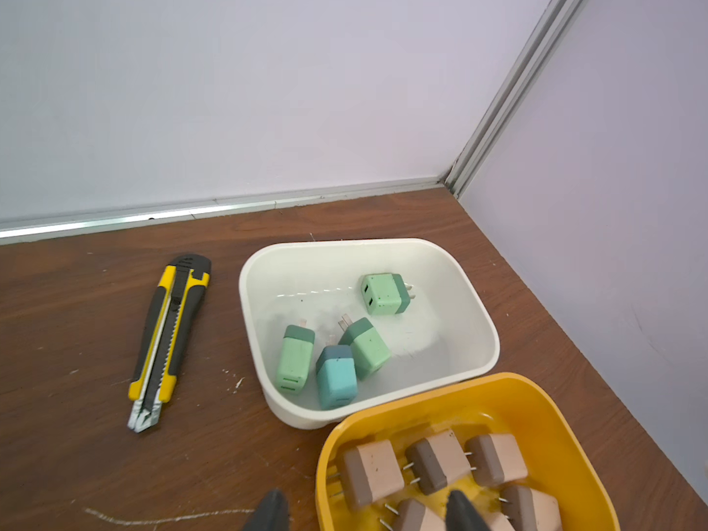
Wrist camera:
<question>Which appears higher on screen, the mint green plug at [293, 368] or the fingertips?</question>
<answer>The mint green plug at [293, 368].</answer>
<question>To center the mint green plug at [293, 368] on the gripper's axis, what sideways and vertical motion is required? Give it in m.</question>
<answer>0.057 m left / 0.079 m down.</answer>
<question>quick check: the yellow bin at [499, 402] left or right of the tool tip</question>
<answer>Right.</answer>
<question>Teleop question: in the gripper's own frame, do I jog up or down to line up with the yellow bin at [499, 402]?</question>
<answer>Down.</answer>
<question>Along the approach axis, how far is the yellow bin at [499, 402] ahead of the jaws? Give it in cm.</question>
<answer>~20.5 cm.</answer>
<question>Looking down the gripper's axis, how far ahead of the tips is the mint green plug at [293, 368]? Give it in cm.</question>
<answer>~16.5 cm.</answer>
